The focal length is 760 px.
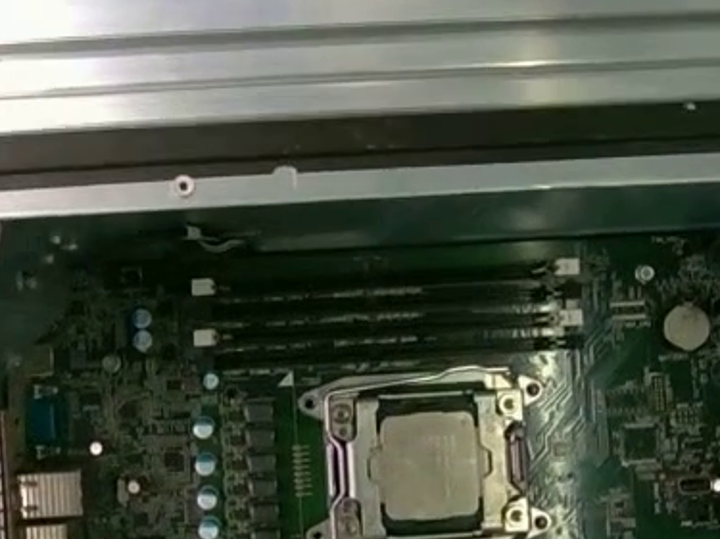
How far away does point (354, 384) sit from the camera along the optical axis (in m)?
0.317

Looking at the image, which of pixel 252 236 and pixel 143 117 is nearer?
pixel 252 236

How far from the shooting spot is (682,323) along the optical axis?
0.333m

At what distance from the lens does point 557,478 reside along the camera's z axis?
1.064 ft

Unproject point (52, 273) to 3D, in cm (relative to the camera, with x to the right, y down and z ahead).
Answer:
(-10.6, 0.1, 25.5)

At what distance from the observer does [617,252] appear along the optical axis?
0.340 meters

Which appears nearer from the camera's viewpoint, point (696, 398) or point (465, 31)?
point (696, 398)

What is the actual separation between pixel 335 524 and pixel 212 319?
3.89 inches

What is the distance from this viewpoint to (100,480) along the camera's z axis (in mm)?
300

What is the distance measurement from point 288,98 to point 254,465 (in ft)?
0.535

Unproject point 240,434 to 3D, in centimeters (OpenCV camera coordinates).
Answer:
(-5.0, 6.9, 31.0)

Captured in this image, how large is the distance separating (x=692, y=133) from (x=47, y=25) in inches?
10.85

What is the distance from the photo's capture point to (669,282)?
0.341 m

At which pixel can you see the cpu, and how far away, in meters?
(427, 453), 0.311 meters

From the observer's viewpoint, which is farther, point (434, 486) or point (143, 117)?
point (143, 117)

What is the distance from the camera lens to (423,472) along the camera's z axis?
0.310m

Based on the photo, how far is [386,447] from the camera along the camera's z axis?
1.016ft

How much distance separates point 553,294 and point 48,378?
0.212 meters
